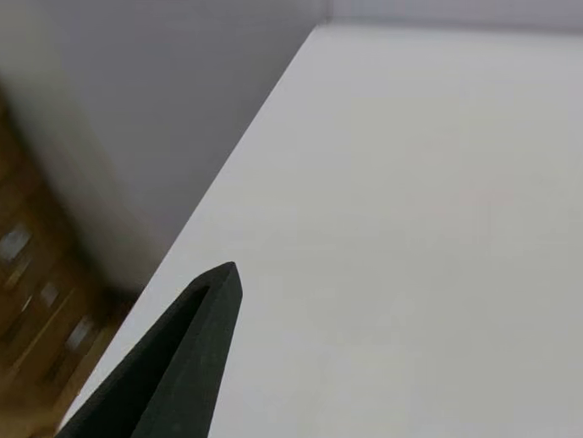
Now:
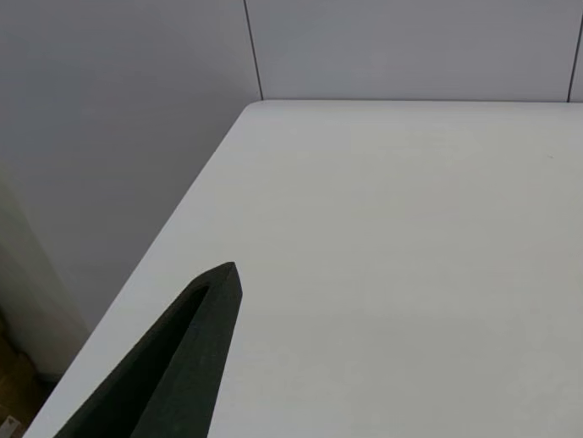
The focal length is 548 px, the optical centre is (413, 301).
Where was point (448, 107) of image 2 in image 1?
[522, 39]
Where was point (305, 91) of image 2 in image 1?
[372, 15]
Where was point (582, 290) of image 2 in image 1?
out of view
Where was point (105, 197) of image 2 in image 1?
[169, 119]
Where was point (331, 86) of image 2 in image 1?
[400, 12]
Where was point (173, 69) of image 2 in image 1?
out of view
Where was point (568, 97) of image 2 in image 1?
out of view
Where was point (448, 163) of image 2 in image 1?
[518, 103]
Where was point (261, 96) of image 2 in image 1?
[329, 15]
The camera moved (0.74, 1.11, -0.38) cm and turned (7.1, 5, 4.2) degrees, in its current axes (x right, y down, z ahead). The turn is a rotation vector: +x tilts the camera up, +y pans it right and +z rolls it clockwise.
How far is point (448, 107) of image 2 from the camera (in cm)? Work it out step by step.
In image 1: (522, 39)
Lens distortion: small
With the camera's turn undone = (522, 39) rotated by (-7.1, -5, -4.2) degrees = (453, 116)
Disparity in y = 116 - 107 = 9 px, too small to triangulate
Estimated depth ≈ 69.3 cm
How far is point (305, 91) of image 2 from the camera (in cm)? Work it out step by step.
In image 1: (372, 15)
Lens distortion: small
With the camera's turn undone = (372, 15) rotated by (-7.1, -5, -4.2) degrees = (309, 99)
Disparity in y = 99 - 91 = 8 px, too small to triangulate
Estimated depth ≈ 70.4 cm
